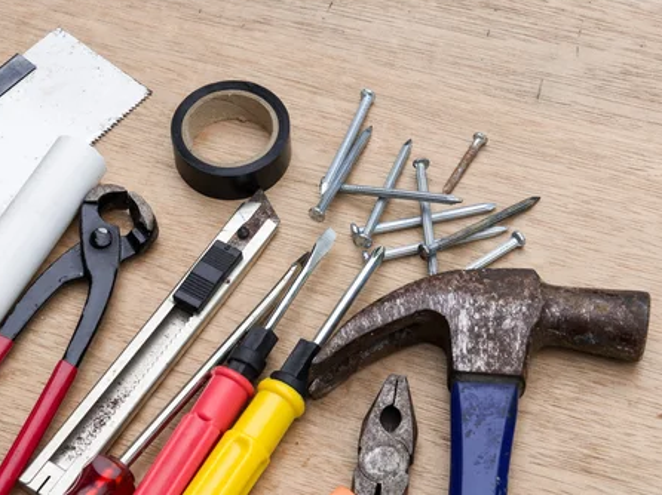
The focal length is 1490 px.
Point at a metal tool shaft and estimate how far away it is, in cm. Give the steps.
Pixel: (207, 369)
Edge pixels: (123, 463), (302, 264)
Span in pixels = √((302 - 123)² + (463 - 264)²) = 268 px
True span ≈ 10.2 cm
Depth = focal length · true span / span in pixels = 1490 · 10.2 / 268 = 56.7 cm
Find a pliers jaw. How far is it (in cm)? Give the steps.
Pixel: (135, 214)
Edge pixels: (101, 185), (150, 245)
Span in pixels = √((150 - 101)² + (245 - 185)²) = 77 px
True span ≈ 3.1 cm
Depth = focal length · true span / span in pixels = 1490 · 3.1 / 77 = 60.0 cm
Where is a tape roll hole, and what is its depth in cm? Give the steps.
Pixel: (230, 128)
Edge pixels: (183, 132), (276, 125)
Span in pixels = √((276 - 183)² + (132 - 125)²) = 93 px
True span ≈ 4.0 cm
Depth = focal length · true span / span in pixels = 1490 · 4.0 / 93 = 64.1 cm
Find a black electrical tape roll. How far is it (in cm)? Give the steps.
Pixel: (223, 111)
Edge pixels: (230, 80), (233, 197)
Span in pixels = √((233 - 230)² + (197 - 80)²) = 117 px
True span ≈ 4.9 cm
Depth = focal length · true span / span in pixels = 1490 · 4.9 / 117 = 62.4 cm
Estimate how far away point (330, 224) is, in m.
0.62
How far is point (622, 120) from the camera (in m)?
0.65
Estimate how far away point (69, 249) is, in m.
0.61
